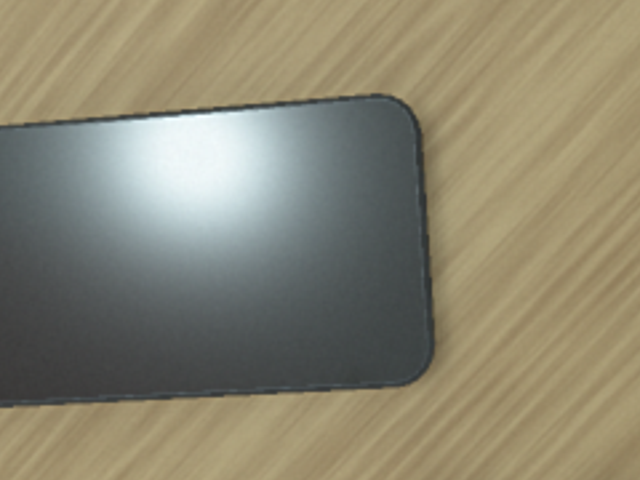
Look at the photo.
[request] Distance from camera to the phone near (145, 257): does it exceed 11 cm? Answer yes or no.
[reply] Yes
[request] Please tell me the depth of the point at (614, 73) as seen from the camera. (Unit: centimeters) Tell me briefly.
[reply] The point at (614, 73) appears at a camera distance of 22.5 cm.
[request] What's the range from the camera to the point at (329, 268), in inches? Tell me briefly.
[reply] The point at (329, 268) has a depth from the camera of 9.1 in.
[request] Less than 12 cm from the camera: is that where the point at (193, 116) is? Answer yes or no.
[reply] No
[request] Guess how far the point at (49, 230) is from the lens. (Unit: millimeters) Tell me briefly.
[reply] The depth of the point at (49, 230) is 245 mm.
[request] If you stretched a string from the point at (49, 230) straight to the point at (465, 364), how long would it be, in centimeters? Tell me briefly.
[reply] The straight-line distance between the point at (49, 230) and the point at (465, 364) is 11.8 cm.
